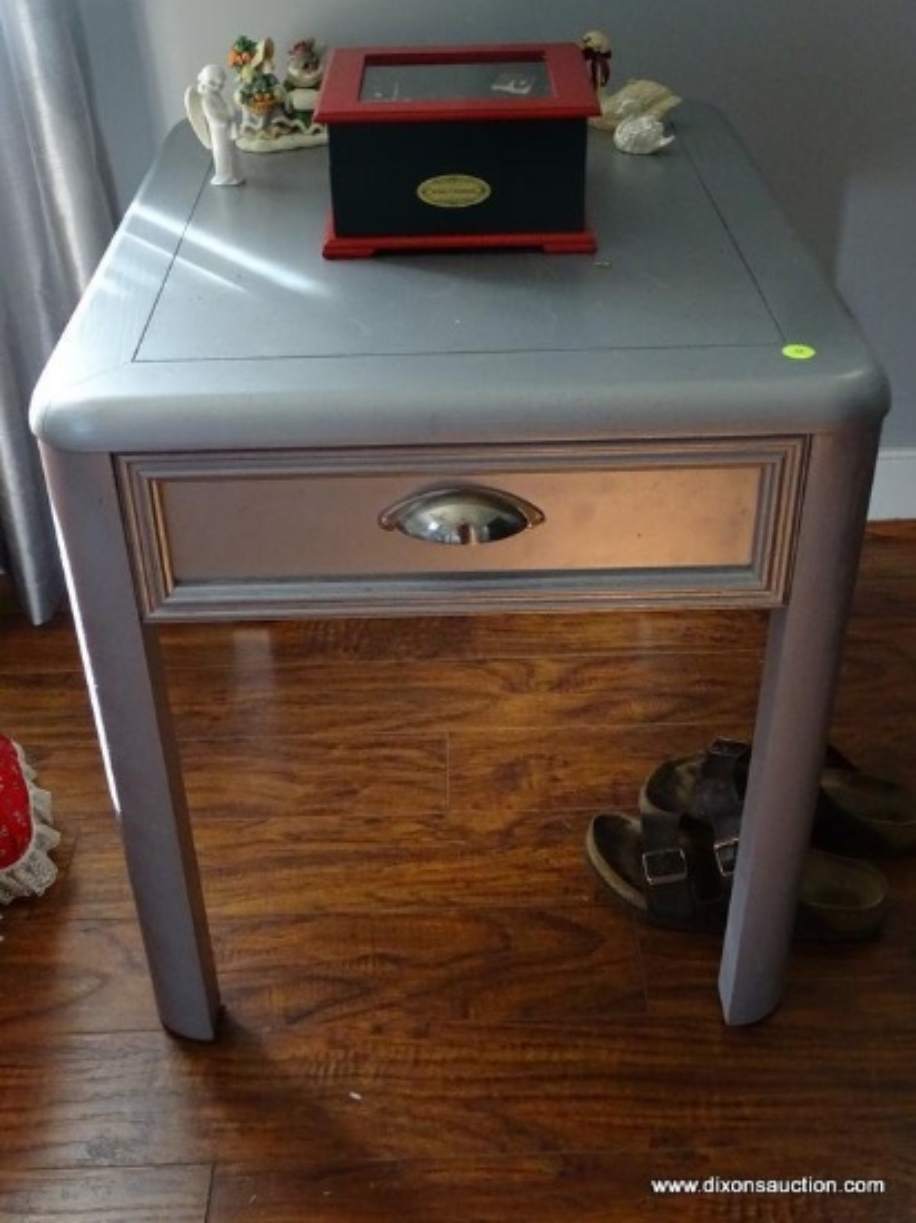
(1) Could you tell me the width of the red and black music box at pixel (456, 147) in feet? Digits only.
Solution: 0.6
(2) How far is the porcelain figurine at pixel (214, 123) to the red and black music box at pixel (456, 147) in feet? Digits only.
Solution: 0.8
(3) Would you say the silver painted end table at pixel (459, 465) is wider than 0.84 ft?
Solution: yes
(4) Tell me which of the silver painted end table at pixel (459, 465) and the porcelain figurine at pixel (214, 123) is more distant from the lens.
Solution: porcelain figurine
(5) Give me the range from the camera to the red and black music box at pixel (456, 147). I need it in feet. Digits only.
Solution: 5.3
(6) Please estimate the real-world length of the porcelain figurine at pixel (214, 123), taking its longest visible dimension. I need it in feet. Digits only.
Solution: 0.3
